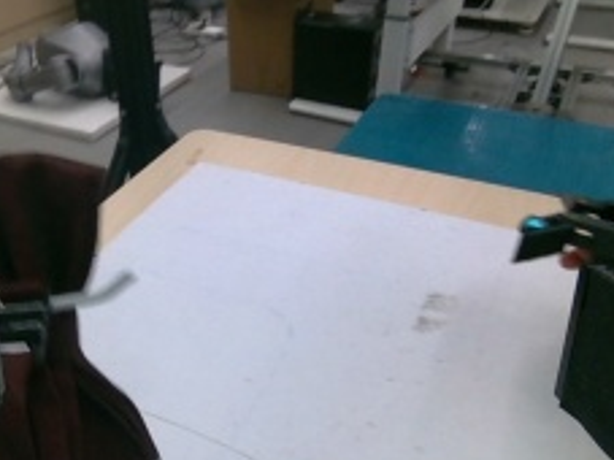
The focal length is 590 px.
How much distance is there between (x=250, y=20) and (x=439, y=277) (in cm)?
201.7

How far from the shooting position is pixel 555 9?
3591mm

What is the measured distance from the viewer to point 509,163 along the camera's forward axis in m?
1.66

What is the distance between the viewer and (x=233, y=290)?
48.9 centimetres

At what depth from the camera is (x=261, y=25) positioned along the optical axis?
231.1cm

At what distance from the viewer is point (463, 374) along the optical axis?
43.2 cm

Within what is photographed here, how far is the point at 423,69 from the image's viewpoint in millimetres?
2748

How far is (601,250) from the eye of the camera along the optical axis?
1.330 feet

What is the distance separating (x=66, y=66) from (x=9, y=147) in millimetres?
387

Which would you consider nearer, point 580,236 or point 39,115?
point 580,236

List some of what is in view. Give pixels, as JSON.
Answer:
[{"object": "cloth", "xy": [41, 374]}]

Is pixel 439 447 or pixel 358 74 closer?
pixel 439 447

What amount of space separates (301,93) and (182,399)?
6.777 ft

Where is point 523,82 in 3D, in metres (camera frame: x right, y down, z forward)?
(0.813, -0.562, 2.408)

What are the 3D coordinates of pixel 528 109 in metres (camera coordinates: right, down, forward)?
(0.749, -0.412, 2.166)

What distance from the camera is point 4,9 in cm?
278.7

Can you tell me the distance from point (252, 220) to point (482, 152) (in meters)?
1.26

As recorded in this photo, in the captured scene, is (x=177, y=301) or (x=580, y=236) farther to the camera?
(x=177, y=301)
